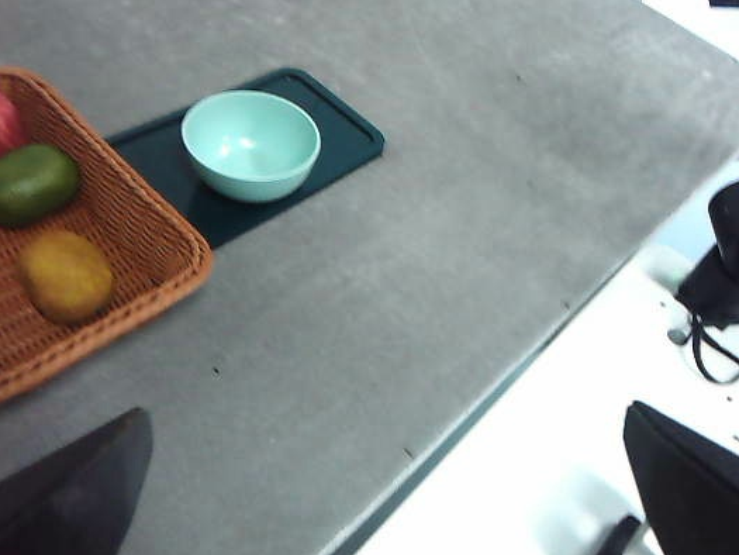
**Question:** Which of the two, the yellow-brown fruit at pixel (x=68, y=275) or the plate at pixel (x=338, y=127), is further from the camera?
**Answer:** plate

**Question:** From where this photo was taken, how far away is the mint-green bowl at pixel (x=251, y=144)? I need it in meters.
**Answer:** 0.629

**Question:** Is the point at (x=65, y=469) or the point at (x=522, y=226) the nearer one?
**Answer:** point at (x=65, y=469)

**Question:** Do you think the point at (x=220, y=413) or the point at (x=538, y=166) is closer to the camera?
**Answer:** point at (x=220, y=413)

